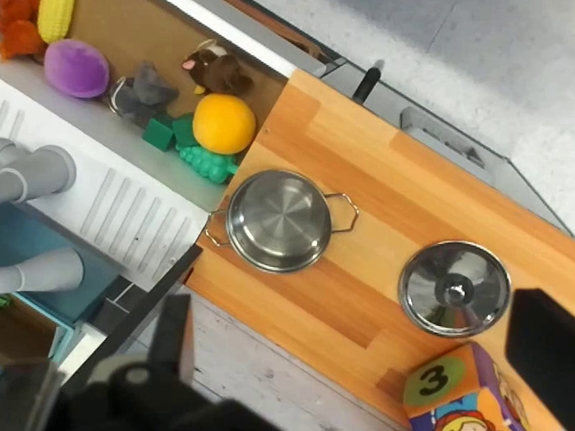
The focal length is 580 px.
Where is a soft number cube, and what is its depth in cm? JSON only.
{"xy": [461, 397], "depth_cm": 49.6}
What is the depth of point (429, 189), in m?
0.521
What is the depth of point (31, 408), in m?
0.101
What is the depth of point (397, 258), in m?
0.550
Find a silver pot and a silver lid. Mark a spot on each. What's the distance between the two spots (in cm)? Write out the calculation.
Silver pot: at (279, 220), depth ≈ 56.3 cm
Silver lid: at (455, 290), depth ≈ 54.3 cm
Difference across the image ≈ 17.5 cm
Depth difference = 56.3 − 54.3 = 2.0 cm
Straight-line distance = √(difference across the image² + depth difference²) = √(17.5² + 2.0²) = 17.6 cm
